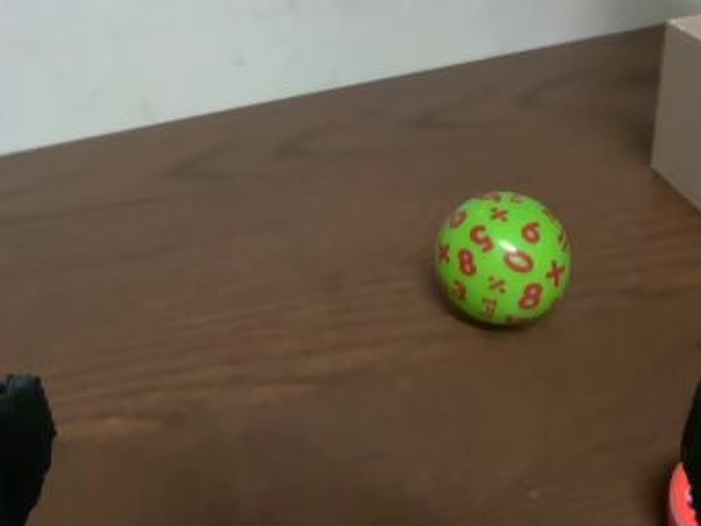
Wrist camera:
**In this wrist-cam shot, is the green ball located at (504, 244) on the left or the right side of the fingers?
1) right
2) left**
1

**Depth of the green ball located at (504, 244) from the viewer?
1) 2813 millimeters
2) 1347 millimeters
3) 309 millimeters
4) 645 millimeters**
3

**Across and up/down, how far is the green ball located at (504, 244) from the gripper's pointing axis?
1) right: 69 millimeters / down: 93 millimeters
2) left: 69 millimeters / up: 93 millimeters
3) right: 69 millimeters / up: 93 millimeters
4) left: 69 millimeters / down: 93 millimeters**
1

